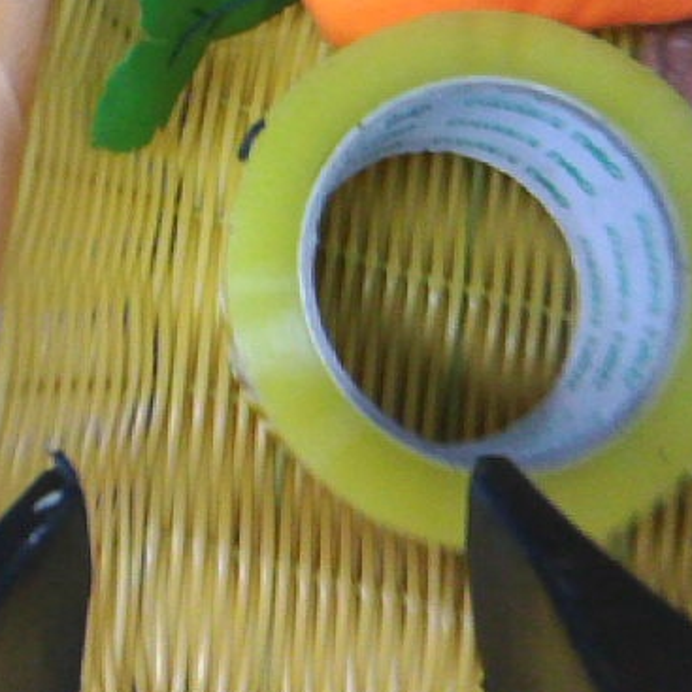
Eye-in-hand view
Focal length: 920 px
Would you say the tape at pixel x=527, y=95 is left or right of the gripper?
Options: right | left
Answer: right
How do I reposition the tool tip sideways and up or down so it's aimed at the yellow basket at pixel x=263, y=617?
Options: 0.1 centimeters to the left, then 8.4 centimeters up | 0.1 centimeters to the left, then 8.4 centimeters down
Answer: 0.1 centimeters to the left, then 8.4 centimeters down
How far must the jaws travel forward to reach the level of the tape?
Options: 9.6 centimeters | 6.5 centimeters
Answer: 9.6 centimeters
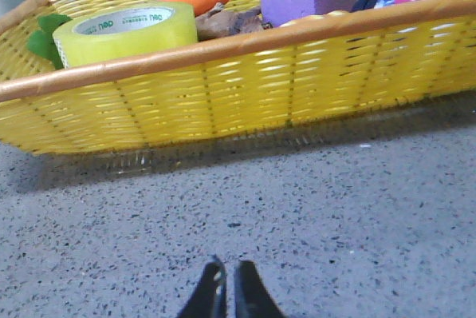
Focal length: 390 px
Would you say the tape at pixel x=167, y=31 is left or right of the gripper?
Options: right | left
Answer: left
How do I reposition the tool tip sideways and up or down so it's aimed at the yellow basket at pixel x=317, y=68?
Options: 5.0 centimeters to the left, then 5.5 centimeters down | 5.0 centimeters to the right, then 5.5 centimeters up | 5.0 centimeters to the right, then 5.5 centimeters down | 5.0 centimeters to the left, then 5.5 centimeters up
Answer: 5.0 centimeters to the right, then 5.5 centimeters up
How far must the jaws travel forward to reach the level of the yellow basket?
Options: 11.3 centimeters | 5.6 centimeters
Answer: 11.3 centimeters
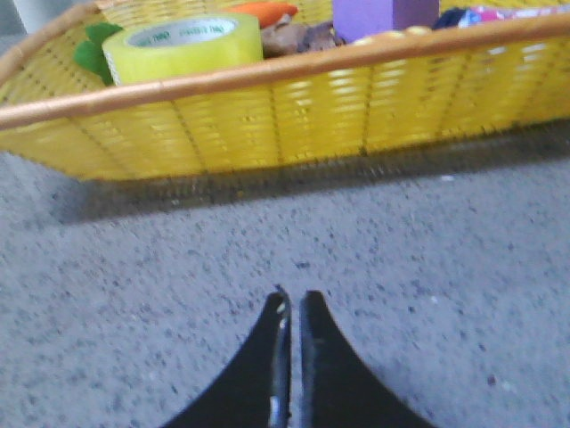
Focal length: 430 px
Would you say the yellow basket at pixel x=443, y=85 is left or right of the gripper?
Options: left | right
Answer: right
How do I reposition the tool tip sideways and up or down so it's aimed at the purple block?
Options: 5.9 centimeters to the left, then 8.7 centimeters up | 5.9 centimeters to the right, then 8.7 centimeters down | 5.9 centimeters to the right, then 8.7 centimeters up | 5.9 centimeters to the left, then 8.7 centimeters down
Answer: 5.9 centimeters to the right, then 8.7 centimeters up
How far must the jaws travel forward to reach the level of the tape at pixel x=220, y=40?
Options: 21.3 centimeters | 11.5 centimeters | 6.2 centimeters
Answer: 21.3 centimeters
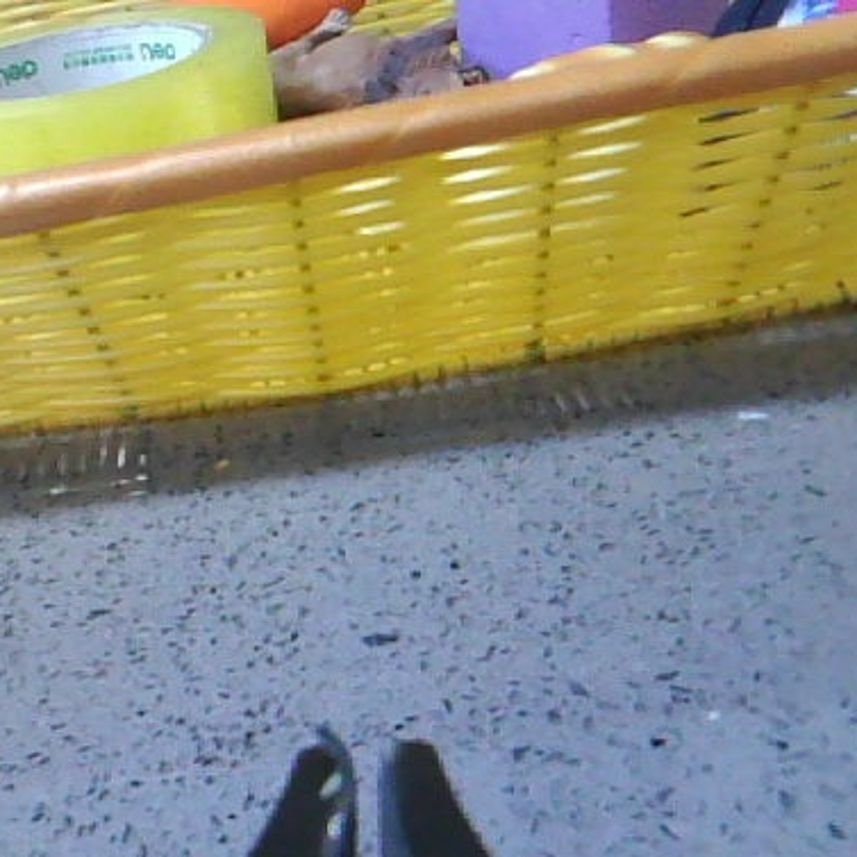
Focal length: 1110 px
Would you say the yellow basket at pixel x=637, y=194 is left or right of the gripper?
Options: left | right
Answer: right
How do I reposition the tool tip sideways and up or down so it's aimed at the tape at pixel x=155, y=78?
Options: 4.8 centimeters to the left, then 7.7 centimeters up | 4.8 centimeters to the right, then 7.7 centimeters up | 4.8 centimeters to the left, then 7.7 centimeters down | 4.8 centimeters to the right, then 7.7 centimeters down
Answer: 4.8 centimeters to the left, then 7.7 centimeters up
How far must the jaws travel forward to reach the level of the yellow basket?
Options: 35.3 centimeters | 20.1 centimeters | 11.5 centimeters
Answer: 11.5 centimeters
